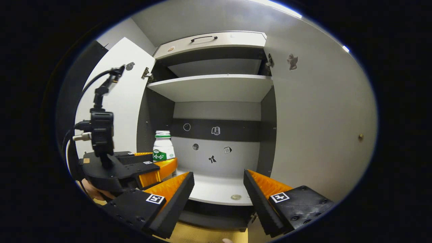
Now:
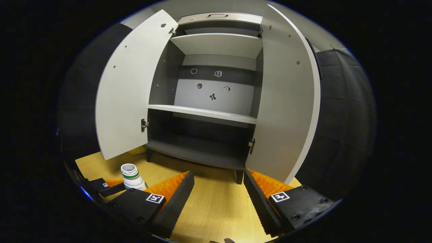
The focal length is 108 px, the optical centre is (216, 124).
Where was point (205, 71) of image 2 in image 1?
[200, 127]
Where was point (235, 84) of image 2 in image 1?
[237, 143]
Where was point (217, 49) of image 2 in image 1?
[210, 96]
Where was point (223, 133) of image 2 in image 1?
hidden
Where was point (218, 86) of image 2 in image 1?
[217, 147]
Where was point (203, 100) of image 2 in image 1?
[202, 162]
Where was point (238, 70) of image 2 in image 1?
[240, 123]
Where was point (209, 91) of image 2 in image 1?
[208, 153]
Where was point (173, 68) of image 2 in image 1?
[162, 124]
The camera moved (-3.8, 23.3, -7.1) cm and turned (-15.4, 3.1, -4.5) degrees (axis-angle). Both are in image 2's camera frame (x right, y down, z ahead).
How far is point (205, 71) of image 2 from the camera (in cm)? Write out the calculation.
Same point in image 1: (200, 127)
Lens distortion: too large to triangulate
Depth ~ 58.7 cm
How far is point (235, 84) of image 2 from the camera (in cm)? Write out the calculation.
Same point in image 1: (237, 143)
Lens distortion: too large to triangulate
Depth ~ 58.0 cm
